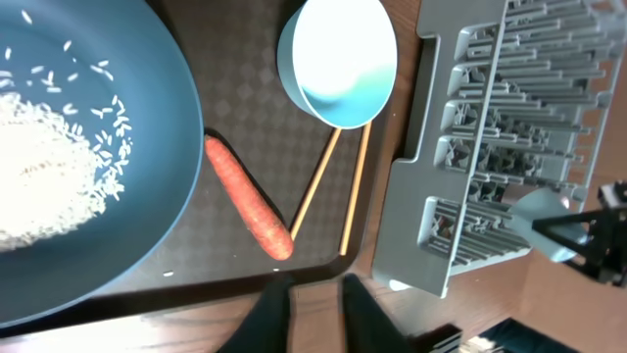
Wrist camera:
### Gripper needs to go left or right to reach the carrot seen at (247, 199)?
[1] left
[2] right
1

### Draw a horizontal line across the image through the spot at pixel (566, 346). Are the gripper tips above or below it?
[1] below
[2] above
2

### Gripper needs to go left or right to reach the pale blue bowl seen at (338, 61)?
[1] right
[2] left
1

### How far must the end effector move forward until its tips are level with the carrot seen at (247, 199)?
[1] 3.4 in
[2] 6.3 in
2

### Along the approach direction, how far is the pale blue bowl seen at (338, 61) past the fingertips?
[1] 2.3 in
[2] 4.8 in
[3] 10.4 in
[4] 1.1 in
3

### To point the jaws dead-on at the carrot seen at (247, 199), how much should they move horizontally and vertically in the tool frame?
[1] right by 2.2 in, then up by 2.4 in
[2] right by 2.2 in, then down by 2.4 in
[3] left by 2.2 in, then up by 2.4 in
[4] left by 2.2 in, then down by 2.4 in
4

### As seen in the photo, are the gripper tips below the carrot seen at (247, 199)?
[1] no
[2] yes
2

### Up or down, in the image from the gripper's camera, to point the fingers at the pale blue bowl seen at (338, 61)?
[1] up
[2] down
1

